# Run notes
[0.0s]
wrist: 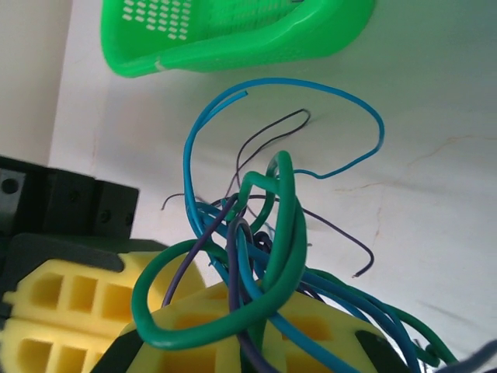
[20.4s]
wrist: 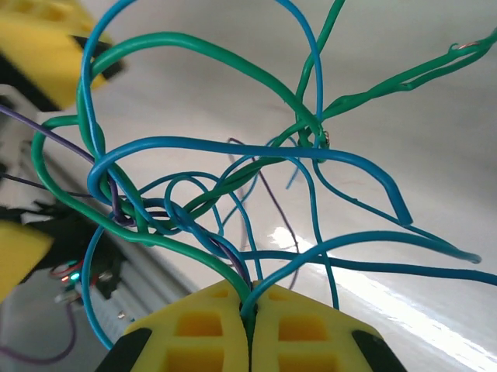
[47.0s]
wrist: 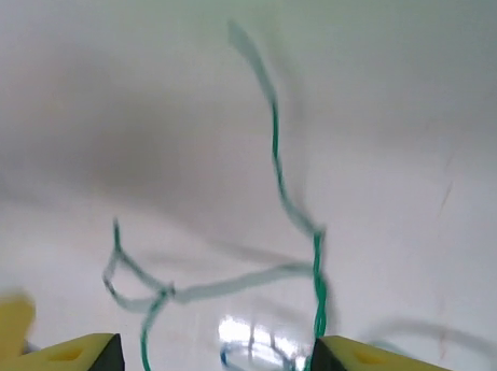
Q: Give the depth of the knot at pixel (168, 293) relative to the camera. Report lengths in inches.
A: About 11.5 in from the camera.
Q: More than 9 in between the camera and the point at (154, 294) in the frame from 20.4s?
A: yes
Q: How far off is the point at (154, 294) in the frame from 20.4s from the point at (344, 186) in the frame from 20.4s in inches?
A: Close to 9.3 in.
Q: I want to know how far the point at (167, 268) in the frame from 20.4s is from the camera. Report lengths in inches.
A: About 12.2 in from the camera.
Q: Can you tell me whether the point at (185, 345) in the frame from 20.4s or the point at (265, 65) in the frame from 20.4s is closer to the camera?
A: That's the point at (185, 345) in the frame from 20.4s.
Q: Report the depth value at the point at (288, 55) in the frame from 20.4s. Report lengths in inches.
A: Depth: 8.6 in.
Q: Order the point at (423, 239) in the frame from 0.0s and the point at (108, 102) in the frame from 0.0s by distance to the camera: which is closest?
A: The point at (423, 239) in the frame from 0.0s, I think.
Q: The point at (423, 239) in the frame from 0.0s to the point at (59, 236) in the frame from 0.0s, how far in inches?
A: 7.9 in or so.
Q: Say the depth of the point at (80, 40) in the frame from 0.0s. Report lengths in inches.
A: Maybe 22.5 in.
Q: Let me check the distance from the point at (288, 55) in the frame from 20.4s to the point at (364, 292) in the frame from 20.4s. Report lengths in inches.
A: 6.6 in or so.
